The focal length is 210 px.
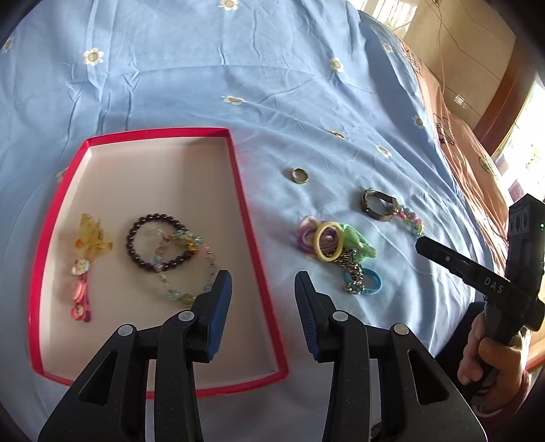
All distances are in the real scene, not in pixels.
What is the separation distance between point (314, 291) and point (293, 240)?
0.390ft

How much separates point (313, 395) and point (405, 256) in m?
0.208

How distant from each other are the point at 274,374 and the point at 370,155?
0.361 metres

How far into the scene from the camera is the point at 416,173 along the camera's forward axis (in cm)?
38.3

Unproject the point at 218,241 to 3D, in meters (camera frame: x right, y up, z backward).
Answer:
(-0.041, -0.017, -0.194)

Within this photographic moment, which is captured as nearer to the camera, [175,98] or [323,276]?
[323,276]

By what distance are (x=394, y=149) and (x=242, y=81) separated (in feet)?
1.430

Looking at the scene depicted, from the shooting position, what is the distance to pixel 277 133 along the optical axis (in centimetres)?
30.1

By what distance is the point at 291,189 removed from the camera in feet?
0.843

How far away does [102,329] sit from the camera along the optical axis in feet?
0.390

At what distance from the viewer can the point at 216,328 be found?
76 mm

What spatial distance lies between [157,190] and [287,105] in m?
0.313

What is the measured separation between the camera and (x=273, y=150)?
28.7 cm

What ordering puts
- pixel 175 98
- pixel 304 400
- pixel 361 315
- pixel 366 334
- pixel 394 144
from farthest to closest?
1. pixel 394 144
2. pixel 175 98
3. pixel 361 315
4. pixel 304 400
5. pixel 366 334

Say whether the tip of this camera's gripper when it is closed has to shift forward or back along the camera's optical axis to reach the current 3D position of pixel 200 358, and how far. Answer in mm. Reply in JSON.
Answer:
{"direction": "back", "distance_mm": 67}

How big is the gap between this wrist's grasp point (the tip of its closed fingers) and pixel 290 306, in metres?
0.058

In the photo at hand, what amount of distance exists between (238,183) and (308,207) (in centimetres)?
9.0

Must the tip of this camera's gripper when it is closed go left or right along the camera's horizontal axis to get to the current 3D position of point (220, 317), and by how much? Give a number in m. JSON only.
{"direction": "left", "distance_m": 0.018}

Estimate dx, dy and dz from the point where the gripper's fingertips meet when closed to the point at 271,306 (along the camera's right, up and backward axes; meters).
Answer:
(0.007, -0.025, -0.014)

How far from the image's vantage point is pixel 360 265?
203 millimetres

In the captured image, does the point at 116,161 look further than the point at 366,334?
Yes

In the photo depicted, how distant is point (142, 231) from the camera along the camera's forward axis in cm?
18.1

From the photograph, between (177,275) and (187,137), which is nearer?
(177,275)

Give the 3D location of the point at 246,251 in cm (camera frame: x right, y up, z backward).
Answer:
(-1.5, -2.5, -19.4)

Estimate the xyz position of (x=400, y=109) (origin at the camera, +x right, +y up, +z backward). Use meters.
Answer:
(0.434, 0.362, -0.483)

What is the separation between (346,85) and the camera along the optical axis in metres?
0.451

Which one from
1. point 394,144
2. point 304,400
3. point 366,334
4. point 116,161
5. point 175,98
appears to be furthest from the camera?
point 394,144
